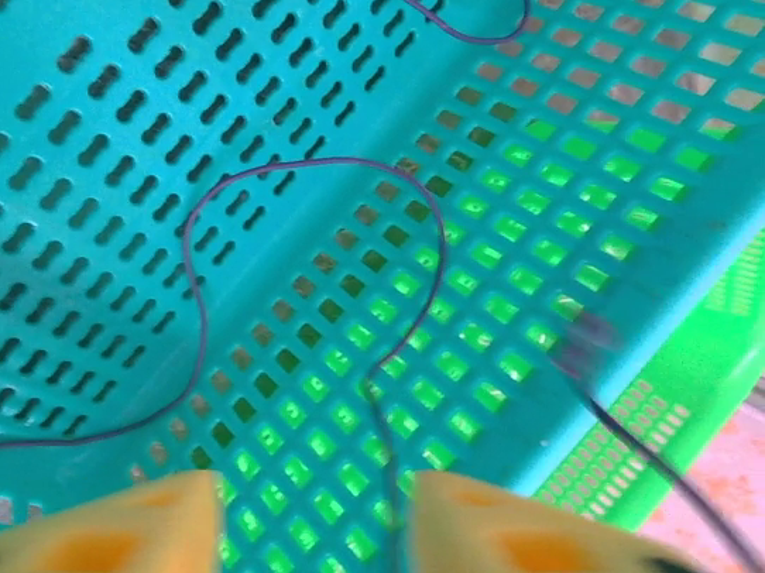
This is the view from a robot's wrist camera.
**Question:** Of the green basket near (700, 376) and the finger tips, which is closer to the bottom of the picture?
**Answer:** The finger tips

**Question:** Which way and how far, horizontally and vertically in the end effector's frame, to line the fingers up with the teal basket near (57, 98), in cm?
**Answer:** 6.3 centimeters to the left and 5.6 centimeters up

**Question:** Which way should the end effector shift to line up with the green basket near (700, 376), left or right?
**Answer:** Right

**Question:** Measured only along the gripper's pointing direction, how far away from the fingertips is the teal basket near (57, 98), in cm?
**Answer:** ~7.0 centimeters

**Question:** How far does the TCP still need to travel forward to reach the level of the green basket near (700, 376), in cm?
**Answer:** ~21.3 centimeters

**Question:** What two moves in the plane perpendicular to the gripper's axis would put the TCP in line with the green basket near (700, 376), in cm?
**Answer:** 23.6 centimeters to the right and 12.2 centimeters down

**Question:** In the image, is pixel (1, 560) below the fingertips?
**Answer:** Yes

